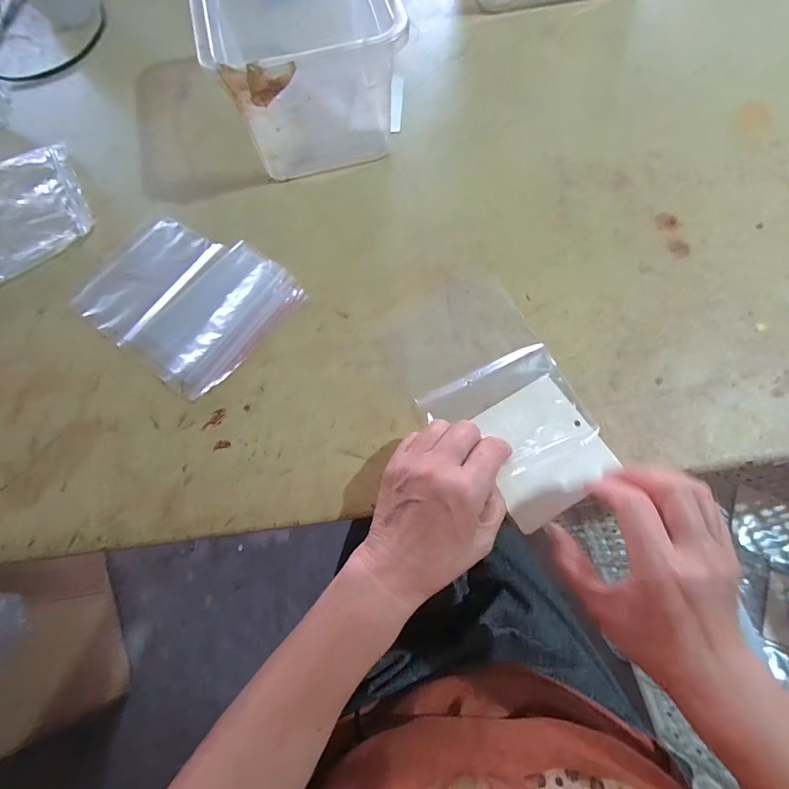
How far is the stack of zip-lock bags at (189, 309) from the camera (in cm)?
40.6
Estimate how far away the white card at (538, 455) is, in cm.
34.3
